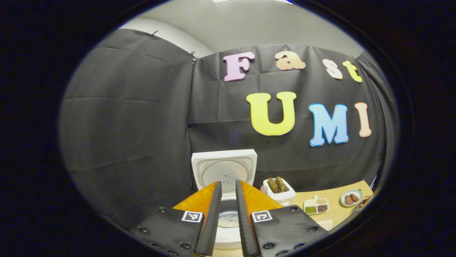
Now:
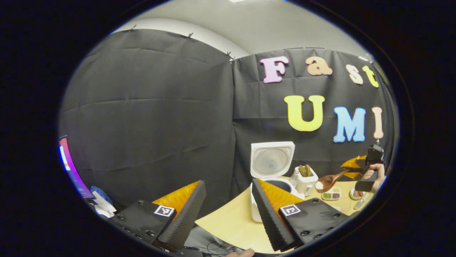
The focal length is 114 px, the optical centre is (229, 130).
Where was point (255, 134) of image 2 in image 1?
[214, 142]
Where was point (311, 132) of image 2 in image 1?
[282, 136]
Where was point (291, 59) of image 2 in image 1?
[259, 54]
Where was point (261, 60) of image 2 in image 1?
[224, 57]
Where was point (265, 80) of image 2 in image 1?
[225, 78]
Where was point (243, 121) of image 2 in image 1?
[199, 126]
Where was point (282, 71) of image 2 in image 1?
[246, 67]
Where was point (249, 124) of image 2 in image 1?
[205, 130]
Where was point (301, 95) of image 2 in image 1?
[268, 92]
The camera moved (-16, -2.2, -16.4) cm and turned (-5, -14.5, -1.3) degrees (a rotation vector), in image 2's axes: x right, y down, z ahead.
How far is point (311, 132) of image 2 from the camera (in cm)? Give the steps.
Same point in image 1: (282, 136)
Lens distortion: too large to triangulate
Depth ≈ 77.7 cm
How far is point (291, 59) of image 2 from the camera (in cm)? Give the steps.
Same point in image 1: (259, 54)
Lens distortion: too large to triangulate
Depth ≈ 80.4 cm
